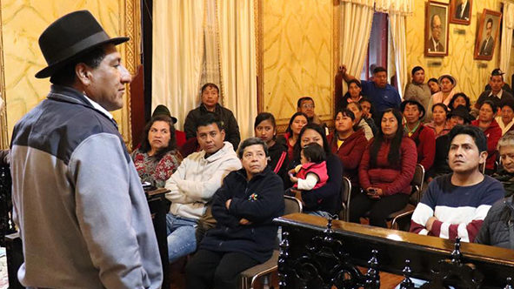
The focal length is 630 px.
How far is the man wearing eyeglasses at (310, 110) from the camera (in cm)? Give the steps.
Edge pixels: (304, 96), (314, 123)
Actual span ≈ 31.7 cm
Span in pixels = √((314 - 304)² + (123 - 96)²) = 29 px
Depth = focal length × actual span / span in pixels = 630 × 31.7 / 29 = 688.7 cm
